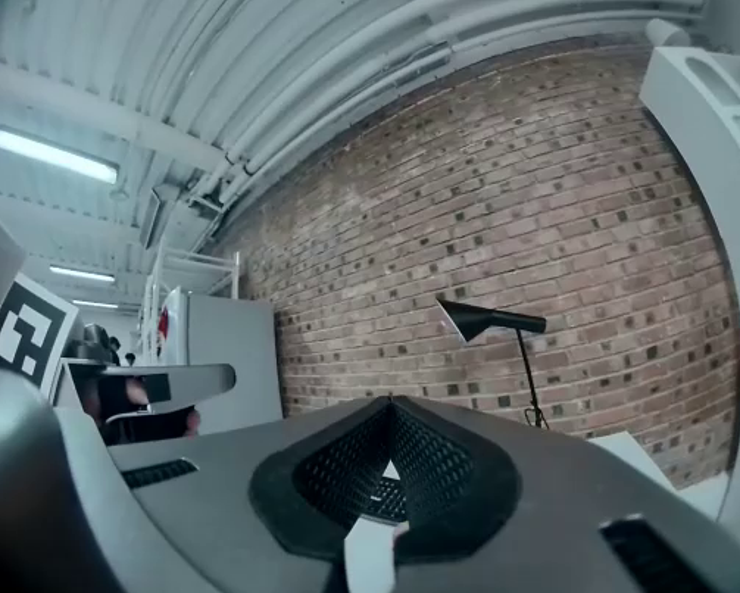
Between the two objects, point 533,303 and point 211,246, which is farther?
point 211,246

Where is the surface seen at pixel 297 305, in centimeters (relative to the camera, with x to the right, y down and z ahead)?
(-41.2, 5.2, 125.8)

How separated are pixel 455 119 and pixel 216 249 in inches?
95.13

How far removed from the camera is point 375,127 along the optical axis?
1095 mm

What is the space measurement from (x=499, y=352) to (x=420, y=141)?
101.1 cm

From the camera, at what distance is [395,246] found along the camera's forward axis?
945mm

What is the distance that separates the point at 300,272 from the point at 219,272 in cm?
86.3

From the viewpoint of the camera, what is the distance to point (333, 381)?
41.95 inches

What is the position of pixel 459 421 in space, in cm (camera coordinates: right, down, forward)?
(3.6, 5.3, 8.2)

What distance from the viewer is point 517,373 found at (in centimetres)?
63.5

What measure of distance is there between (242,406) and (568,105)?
2.09m

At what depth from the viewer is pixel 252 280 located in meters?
1.59

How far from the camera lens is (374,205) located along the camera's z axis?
103.1cm

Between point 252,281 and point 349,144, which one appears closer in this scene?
point 349,144

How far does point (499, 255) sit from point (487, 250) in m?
0.05

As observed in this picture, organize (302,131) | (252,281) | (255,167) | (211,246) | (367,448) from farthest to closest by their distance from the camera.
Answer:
(211,246) → (252,281) → (255,167) → (302,131) → (367,448)

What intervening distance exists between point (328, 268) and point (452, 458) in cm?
112.9

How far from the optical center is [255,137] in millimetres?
1168

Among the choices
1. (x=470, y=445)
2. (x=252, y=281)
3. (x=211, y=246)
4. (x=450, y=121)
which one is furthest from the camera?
(x=211, y=246)

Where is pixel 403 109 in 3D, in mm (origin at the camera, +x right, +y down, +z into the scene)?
(161, -1050, 1001)

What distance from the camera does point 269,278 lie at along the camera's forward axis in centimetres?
144.9

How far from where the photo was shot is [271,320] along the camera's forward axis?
1.26m
